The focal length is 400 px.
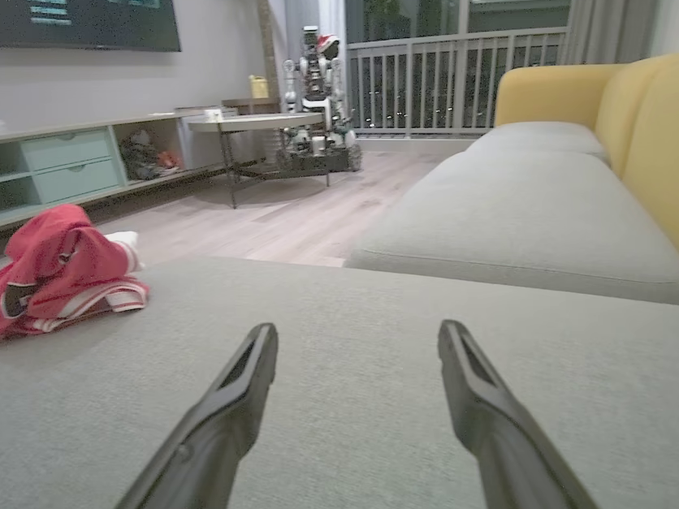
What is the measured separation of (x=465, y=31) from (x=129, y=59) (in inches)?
105.92

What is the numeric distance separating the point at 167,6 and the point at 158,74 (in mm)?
418

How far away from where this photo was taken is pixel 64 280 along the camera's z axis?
0.412 m

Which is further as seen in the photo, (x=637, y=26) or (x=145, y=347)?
(x=637, y=26)

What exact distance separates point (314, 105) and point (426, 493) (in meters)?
3.011

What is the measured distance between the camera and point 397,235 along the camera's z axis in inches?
28.27

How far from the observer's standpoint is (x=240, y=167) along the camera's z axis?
3.029 m

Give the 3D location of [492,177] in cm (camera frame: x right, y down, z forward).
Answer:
(39.1, -19.6, 102.7)

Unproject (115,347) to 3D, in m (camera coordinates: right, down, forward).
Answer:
(-0.211, 0.089, 0.384)

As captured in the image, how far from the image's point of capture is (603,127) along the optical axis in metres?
1.891

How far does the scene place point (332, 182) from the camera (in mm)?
2860

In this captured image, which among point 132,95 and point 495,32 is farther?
point 495,32

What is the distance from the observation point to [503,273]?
60.7cm

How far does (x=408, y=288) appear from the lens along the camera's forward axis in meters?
0.447

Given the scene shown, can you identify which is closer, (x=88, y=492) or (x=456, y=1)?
(x=88, y=492)

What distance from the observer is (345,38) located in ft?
12.848

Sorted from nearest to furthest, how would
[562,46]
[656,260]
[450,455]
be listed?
[450,455]
[656,260]
[562,46]

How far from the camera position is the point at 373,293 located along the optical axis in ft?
1.452

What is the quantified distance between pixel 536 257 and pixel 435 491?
47.0 cm

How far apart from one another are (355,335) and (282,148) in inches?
118.58

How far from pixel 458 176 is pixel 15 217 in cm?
193.6

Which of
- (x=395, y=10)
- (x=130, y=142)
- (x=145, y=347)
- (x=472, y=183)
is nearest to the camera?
(x=145, y=347)

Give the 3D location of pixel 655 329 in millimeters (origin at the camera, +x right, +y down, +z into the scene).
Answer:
(278, 66, 342)
